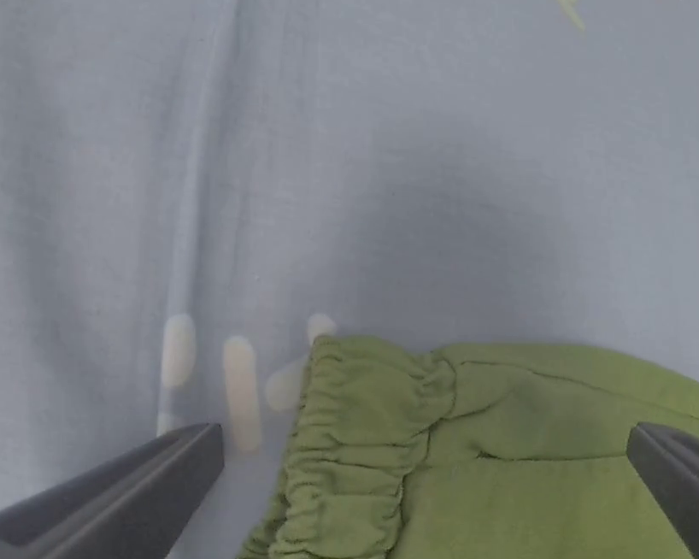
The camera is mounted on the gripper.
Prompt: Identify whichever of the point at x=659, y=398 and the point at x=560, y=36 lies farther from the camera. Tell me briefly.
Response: The point at x=560, y=36 sits farther back.

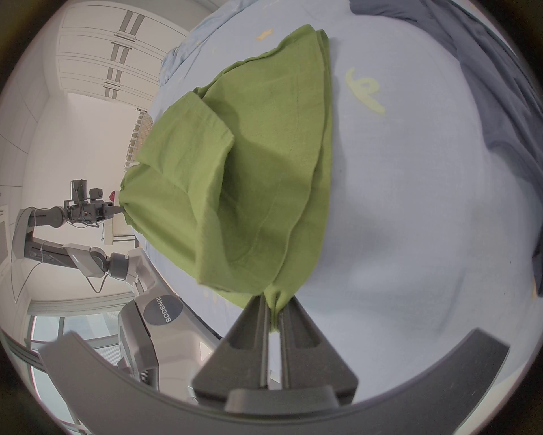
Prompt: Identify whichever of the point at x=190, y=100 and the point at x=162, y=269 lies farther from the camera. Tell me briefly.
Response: The point at x=162, y=269 sits farther back.

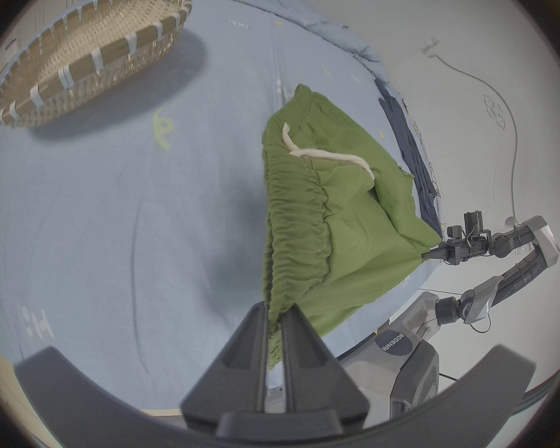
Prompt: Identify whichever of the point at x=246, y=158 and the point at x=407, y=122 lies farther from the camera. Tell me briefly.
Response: The point at x=407, y=122 sits farther back.

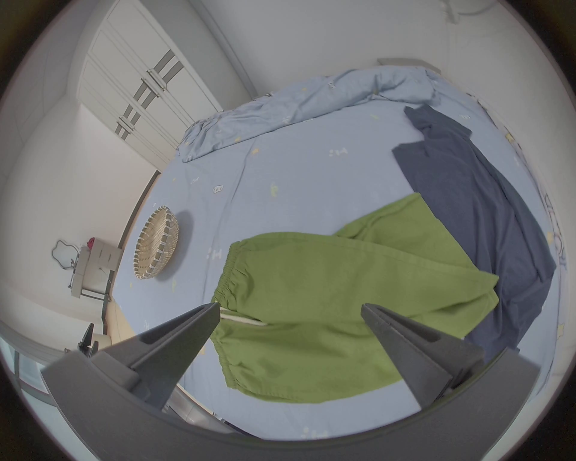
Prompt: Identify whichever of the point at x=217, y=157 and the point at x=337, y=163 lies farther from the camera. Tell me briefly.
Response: The point at x=217, y=157 sits farther back.

